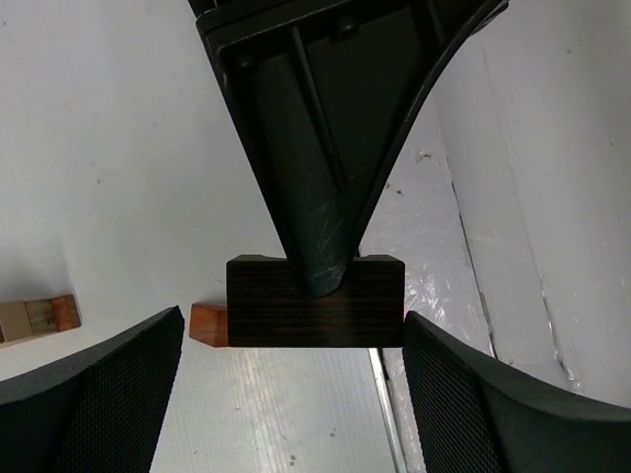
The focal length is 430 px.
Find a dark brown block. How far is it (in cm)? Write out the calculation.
Pixel: (272, 313)
Endpoints: (227, 301), (403, 301)
Size in the image = 403 - 227 = 176 px
Physical size ≈ 5.9 cm
Distance from the camera = focal length × physical size / size in the image = 430 × 5.9 / 176 = 14.4 cm
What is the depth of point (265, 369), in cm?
36.5
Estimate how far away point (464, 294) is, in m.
0.355
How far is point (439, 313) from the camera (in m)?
0.355
